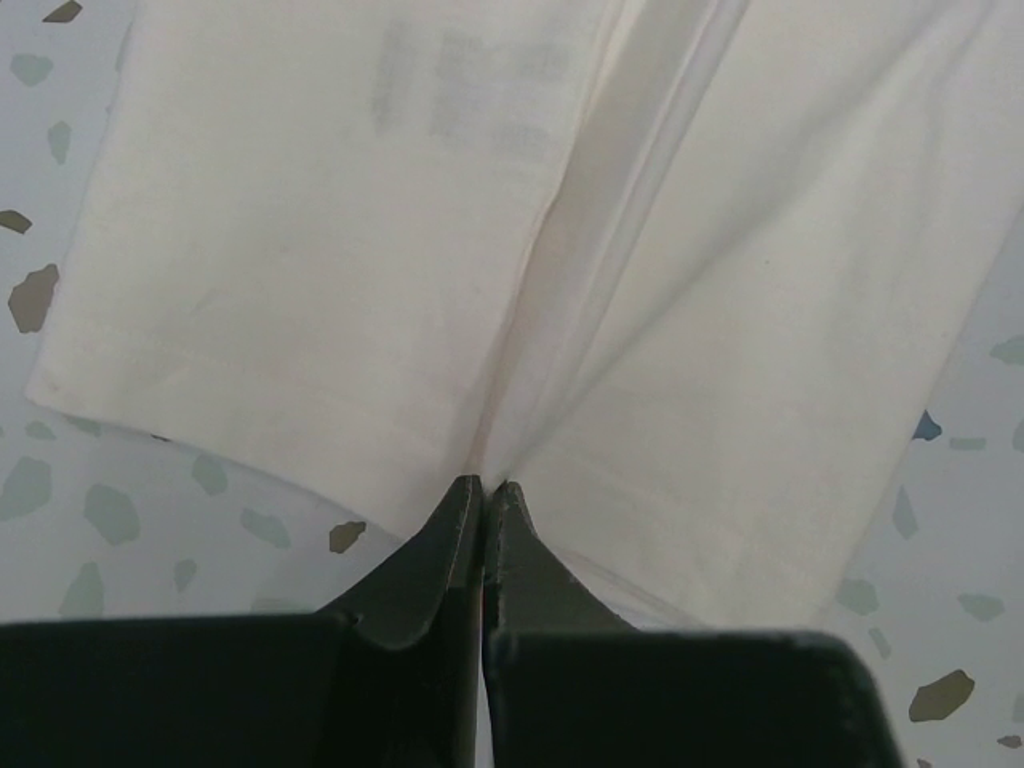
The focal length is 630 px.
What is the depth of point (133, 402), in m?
0.18
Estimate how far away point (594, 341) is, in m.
0.17
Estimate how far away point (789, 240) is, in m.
0.17
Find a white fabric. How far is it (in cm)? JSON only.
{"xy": [290, 296], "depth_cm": 17.3}
